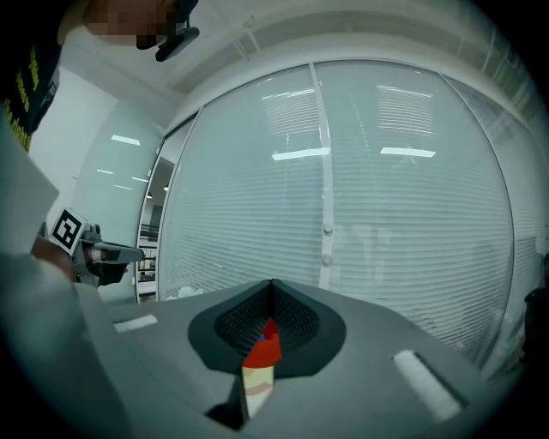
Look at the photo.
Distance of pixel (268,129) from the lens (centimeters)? 57.7
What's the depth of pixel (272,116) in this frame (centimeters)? 59.1
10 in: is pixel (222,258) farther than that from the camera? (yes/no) Yes
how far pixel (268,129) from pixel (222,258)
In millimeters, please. 656
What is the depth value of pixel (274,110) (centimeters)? 59.4
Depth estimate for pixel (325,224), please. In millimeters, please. 385
